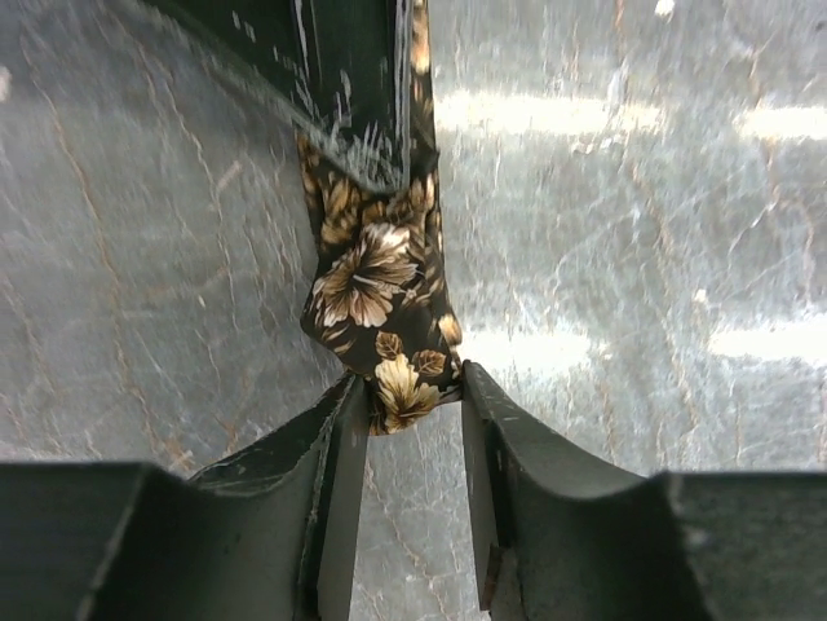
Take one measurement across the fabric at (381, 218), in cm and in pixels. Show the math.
True size ~ 4.0 cm
Edges: (312, 226), (439, 213)
Apparent size = sqrt((439 - 312)**2 + (226 - 213)**2) = 128 px
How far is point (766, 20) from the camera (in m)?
0.169
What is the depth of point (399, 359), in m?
0.132
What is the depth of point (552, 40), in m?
0.161
